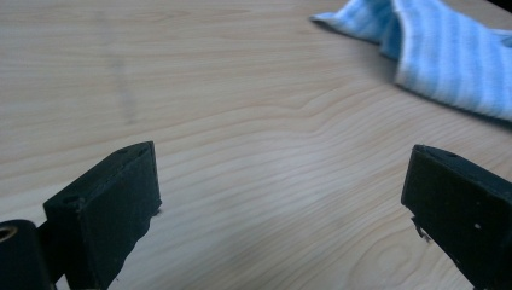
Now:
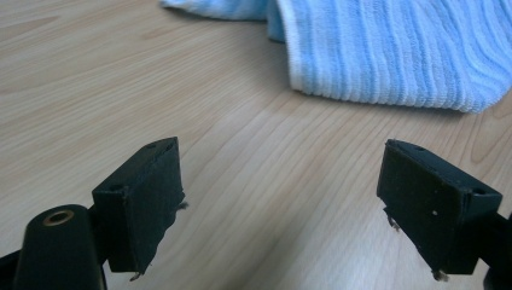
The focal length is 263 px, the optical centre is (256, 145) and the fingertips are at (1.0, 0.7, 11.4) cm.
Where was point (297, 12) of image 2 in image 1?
[415, 30]
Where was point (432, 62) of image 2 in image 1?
[509, 84]
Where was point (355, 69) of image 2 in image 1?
[447, 76]
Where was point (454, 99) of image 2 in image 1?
out of view
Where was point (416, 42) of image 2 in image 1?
[497, 69]
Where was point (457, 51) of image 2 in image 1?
out of view
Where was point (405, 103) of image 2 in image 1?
[480, 109]
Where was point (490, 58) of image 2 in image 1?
out of view
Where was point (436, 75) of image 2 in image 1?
[511, 94]
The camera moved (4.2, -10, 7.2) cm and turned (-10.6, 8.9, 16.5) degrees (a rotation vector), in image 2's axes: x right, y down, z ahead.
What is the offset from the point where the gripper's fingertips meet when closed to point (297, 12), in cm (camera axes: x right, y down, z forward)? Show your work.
Match in image 1: (415, 30)
Lens distortion: small
With the camera's turn undone = (415, 30) rotated by (10.6, -8.9, -16.5) degrees = (332, -61)
Shift in y = -61 - 12 = -73 px
Pixels from centre = -61 - 145 = -206 px
Depth = (focal length × move down - pixels from centre × move ahead) / shift = (263 × (-10) - (-206) × 7.2) / (-73) = (-2630 - (-1483.2)) / (-73) = -1146.8 / (-73) = 15.7 cm
Right of the camera = (x - centre x) × depth / focal length = (297 - 256) × 15.7 / 263 = 2.4 cm
Down from the camera = (y - centre y) × depth / focal length = (12 - 145) × 15.7 / 263 = -7.9 cm
Offset = (right, down, depth) - fingertips = (2.4, -7.9, 15.7) - (1.0, 0.7, 11.4) = (1.4, -8.6, 4.3) cm
Would the fingertips close on that exact spot? no
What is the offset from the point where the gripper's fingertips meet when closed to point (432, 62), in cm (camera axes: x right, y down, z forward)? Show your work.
Match in image 1: (509, 84)
Lens distortion: small
With the camera's turn undone = (509, 84) rotated by (10.6, -8.9, -16.5) degrees = (425, -21)
Shift in y = -21 - 62 = -83 px
Pixels from centre = -21 - 145 = -166 px
Depth = (focal length × move down - pixels from centre × move ahead) / shift = (263 × (-10) - (-166) × 7.2) / (-83) = (-2630 - (-1195.2)) / (-83) = -1434.8 / (-83) = 17.3 cm
Right of the camera ≈ 11.8 cm
Down from the camera ≈ -5.5 cm
Offset = (right, down, depth) - fingertips = (11.8, -5.5, 17.3) - (1.0, 0.7, 11.4) = (10.8, -6.2, 5.9) cm
Would the fingertips close on that exact spot? no
